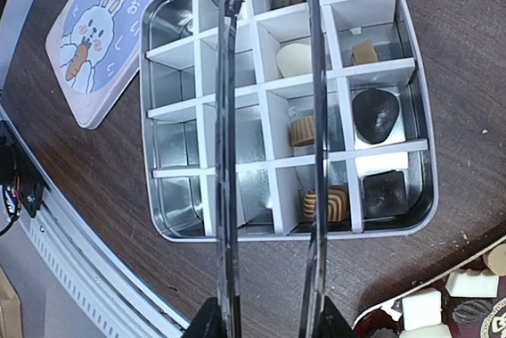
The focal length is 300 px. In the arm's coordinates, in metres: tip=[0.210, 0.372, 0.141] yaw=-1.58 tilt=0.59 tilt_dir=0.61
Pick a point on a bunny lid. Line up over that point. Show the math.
Bunny lid: pixel (93, 37)
Where the gripper would land: (331, 230)
Offset right in the image ≈ -0.253 m
Offset up in the image ≈ 0.195 m
Image right, in the arm's axes = (cos(yaw), sin(yaw)) = (cos(-1.58), sin(-1.58)) = (-0.009, -1.000)
Image up, in the arm's axes = (-sin(yaw), cos(yaw)) = (1.000, -0.009)
Move = offset right × image right + offset up × image up = -0.253 × (-0.009, -1.000) + 0.195 × (1.000, -0.009) = (0.197, 0.251) m
Goal = tip + move = (0.210, 0.372) + (0.197, 0.251) = (0.407, 0.623) m
Distance to move = √(0.197² + 0.251²) = 0.319 m
Lined up before moving (within 0.02 m)? 0.319 ≥ 0.02, so no
